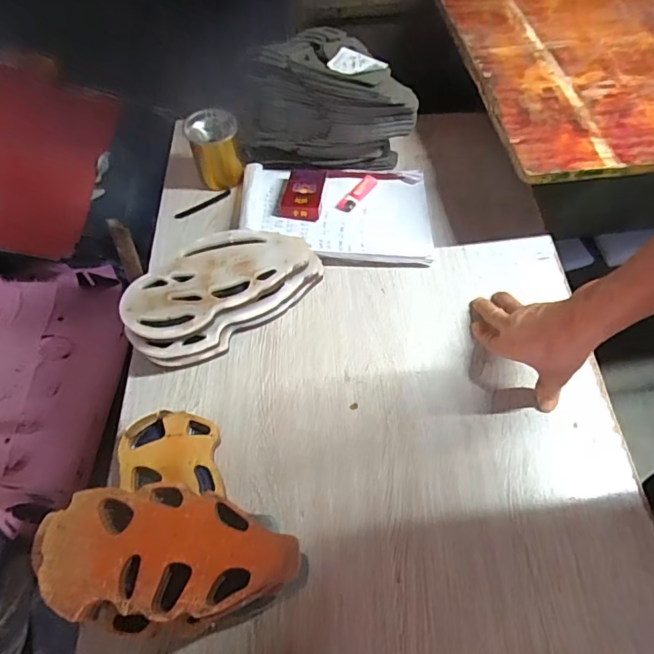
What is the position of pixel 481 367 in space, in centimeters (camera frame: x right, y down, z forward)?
(19.4, 5.1, 60.0)

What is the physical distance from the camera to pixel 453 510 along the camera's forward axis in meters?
0.507

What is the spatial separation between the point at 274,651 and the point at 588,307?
0.439m

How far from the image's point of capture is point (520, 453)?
1.770ft

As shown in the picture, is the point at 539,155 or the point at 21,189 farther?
the point at 21,189

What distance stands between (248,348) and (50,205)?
118.9 centimetres

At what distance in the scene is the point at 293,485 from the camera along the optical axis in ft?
1.687

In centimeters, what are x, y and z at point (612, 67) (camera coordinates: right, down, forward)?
(40.7, -37.0, 68.4)

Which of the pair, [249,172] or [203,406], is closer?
[203,406]

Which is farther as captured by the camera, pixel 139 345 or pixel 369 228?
pixel 369 228

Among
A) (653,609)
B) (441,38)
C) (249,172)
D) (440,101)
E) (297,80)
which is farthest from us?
(440,101)

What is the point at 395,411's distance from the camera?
56.5 cm

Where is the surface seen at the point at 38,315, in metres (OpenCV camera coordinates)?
(-0.809, -0.031, 1.354)

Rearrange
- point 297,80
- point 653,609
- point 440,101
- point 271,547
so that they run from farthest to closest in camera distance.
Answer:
point 440,101, point 297,80, point 653,609, point 271,547

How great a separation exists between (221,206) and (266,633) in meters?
0.552

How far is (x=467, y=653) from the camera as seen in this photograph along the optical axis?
1.469 ft

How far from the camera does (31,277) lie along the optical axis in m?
1.327

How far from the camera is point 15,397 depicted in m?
1.157

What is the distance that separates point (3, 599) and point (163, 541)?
0.847 m

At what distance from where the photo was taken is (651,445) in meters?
1.338

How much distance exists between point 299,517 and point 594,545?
0.980ft

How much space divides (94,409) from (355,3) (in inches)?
42.96

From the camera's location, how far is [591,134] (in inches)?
24.04
